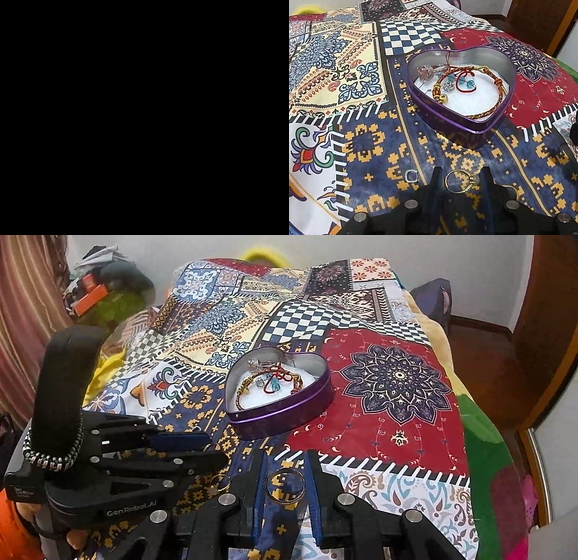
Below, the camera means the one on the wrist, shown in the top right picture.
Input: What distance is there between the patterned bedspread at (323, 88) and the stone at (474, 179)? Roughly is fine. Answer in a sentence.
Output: Between the patterned bedspread at (323, 88) and the stone at (474, 179), the distance is 18cm.
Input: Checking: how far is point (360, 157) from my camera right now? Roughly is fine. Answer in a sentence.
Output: The camera sees point (360, 157) at a depth of 13cm.
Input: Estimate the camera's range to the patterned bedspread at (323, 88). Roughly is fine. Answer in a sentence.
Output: In camera coordinates, the patterned bedspread at (323, 88) has a depth of 16cm.
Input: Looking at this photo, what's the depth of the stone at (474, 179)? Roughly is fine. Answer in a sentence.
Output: Relative to the camera, the stone at (474, 179) sits at a depth of 12cm.
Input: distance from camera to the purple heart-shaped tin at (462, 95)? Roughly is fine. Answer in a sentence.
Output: From the lens, the purple heart-shaped tin at (462, 95) is about 14cm away.
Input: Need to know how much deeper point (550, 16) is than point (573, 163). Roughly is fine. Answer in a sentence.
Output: From the viewpoint, point (550, 16) is farther than point (573, 163) by approximately 101cm.
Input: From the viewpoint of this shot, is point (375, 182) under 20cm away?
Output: Yes.
